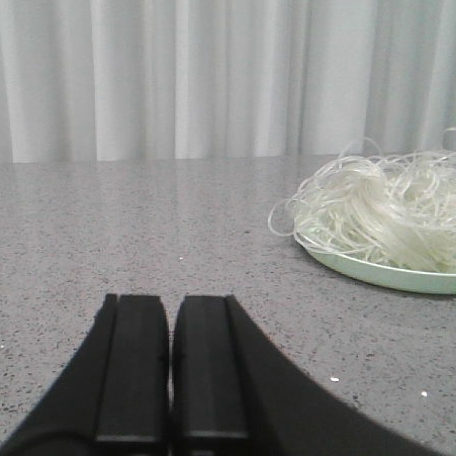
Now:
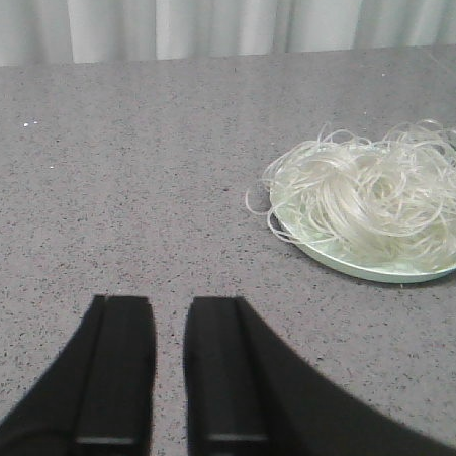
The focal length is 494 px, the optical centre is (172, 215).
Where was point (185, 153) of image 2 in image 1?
[203, 210]
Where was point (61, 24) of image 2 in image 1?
[87, 125]
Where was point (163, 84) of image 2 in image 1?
[181, 171]
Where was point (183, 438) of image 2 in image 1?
hidden
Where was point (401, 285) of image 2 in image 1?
[454, 297]
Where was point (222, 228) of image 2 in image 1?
[245, 256]
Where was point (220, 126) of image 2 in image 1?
[238, 194]
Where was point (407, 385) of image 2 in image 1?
out of view
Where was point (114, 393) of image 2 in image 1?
on the gripper
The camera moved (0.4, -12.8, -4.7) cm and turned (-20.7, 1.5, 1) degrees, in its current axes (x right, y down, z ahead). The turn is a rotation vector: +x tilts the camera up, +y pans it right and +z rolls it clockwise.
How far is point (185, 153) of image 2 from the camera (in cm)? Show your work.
Same point in image 1: (203, 210)
Lens distortion: small
Corrected for the turn = (203, 210) rotated by (20.7, -1.5, -1) degrees = (190, 22)
Parallax in y = 22 − 153 = -131 px
Pixels from centre = 22 − 215 = -193 px
Depth = (focal length × move down − pixels from centre × move ahead) ÷ parallax = (494 × (-12.8) − (-193) × (-4.7)) ÷ (-131) = (-6323.2 − 907.1) ÷ (-131) = -7230.3 ÷ (-131) = 55.2 cm
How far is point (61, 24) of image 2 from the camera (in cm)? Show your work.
Same point in image 1: (87, 125)
Lens distortion: small
Corrected for the turn = (87, 125) rotated by (20.7, -1.5, -1) degrees = (56, -81)
Parallax in y = -81 − 24 = -105 px
Pixels from centre = -81 − 215 = -296 px
Depth = (focal length × move down − pixels from centre × move ahead) ÷ parallax = (494 × (-12.8) − (-296) × (-4.7)) ÷ (-105) = (-6323.2 − 1391.2) ÷ (-105) = -7714.4 ÷ (-105) = 73.5 cm
